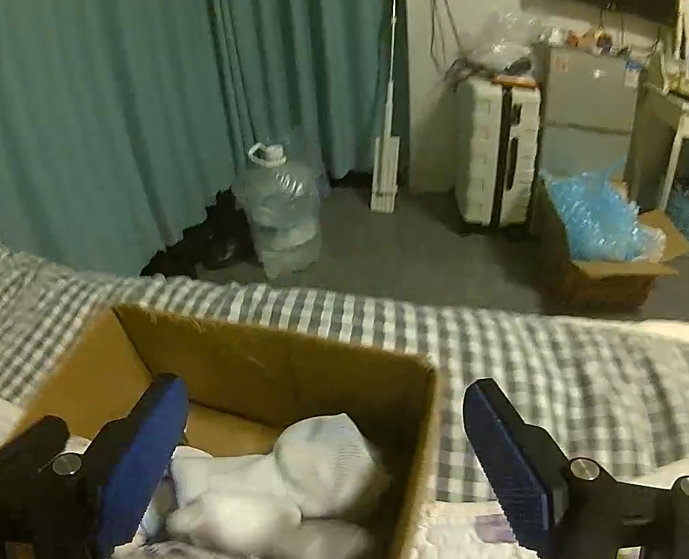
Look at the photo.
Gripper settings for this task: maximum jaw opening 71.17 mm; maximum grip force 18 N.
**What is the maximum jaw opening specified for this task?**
71.17 mm

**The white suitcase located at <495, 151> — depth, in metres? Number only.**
1.40

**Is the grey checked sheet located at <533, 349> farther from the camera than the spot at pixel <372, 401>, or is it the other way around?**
grey checked sheet located at <533, 349>

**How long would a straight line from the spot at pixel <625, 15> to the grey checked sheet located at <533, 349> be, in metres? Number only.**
1.82

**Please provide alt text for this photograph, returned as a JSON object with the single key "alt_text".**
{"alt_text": "Two gripper jaws above a bed with checked bedding and an open box of pale, soft items, in a room with various household belongings."}

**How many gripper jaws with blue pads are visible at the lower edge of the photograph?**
There are two gripper jaws with blue pads visible.

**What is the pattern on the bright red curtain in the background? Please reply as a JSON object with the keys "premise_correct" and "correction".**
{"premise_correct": false, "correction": "The curtain is not bright red; it is a plain blue-green colour."}

